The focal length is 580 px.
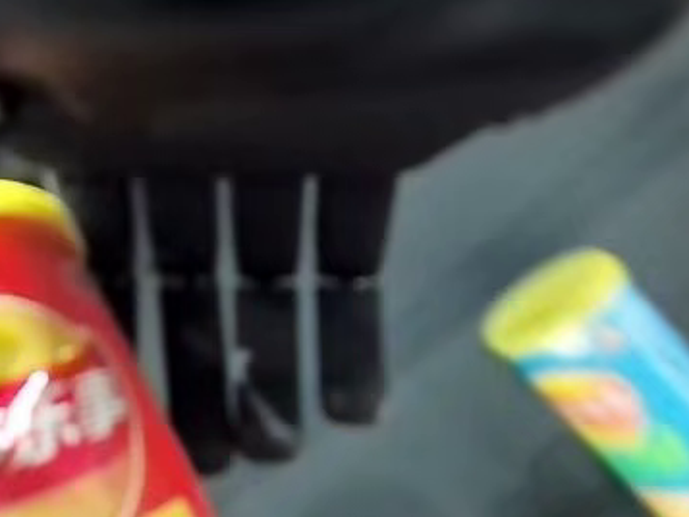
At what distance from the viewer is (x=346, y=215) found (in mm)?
110

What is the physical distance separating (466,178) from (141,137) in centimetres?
34.3

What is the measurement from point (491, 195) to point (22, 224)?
0.332 metres

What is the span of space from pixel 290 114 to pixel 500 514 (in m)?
0.443

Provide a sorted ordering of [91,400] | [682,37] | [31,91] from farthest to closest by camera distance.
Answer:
1. [682,37]
2. [91,400]
3. [31,91]

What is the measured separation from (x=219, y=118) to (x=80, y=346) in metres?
0.051

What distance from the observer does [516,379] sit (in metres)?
0.415

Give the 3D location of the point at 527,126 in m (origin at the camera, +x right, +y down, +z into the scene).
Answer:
(0.109, -0.080, 0.380)

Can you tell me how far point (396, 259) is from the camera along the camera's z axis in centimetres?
41.0

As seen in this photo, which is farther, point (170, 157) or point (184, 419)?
point (184, 419)

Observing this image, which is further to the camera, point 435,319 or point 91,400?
point 435,319

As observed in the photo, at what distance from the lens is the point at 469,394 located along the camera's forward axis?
423 millimetres

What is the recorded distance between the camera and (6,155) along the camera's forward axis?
2.61 inches

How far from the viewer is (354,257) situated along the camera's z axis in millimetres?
118

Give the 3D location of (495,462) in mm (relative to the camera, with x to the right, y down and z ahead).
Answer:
(106, 147, 431)

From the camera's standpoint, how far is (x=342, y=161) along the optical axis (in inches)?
2.97

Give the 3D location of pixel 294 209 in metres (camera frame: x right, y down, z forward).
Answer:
(-0.009, -0.009, 0.107)

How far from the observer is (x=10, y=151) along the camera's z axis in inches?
2.58

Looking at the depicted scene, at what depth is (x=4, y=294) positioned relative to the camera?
89mm

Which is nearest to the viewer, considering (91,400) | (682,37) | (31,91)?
(31,91)

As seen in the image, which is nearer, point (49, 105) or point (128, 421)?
point (49, 105)

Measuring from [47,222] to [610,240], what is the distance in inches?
14.13

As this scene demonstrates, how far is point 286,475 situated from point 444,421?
0.137m
